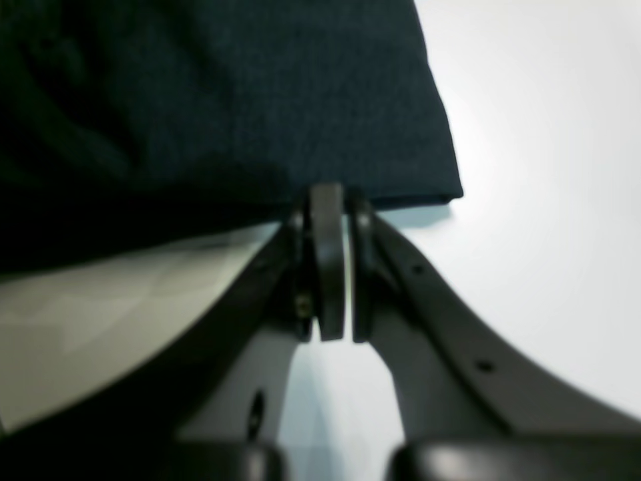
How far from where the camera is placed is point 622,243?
151mm

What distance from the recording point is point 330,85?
18.2 cm

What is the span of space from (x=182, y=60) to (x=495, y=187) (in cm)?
16.5

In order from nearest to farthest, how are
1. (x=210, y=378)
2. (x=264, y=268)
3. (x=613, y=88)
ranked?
(x=210, y=378) → (x=264, y=268) → (x=613, y=88)

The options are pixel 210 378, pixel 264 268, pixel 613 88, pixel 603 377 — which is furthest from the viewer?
pixel 613 88

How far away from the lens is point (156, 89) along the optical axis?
180 mm

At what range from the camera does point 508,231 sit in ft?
0.514

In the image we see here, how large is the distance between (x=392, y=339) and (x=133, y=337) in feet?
0.384

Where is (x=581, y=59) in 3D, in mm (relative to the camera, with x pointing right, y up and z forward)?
(141, 97, 187)

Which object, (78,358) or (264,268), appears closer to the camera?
(264,268)

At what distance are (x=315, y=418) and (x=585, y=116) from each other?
0.626ft

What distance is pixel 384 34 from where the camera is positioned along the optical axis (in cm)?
19.0

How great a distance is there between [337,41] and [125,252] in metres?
0.146

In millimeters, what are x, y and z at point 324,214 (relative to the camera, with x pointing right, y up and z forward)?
(1, 7, 98)

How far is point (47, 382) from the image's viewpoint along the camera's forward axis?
149 mm

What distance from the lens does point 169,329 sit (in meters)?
0.152

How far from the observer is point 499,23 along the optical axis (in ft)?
0.656

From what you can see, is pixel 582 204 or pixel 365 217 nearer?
pixel 365 217

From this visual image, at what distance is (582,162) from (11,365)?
0.867 feet

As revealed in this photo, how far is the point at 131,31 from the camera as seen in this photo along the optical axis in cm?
18.8

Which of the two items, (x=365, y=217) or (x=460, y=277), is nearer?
(x=365, y=217)

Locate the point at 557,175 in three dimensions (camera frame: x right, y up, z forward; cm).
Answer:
(11.2, 3.1, 16.5)

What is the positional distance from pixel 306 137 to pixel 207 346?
13.0cm
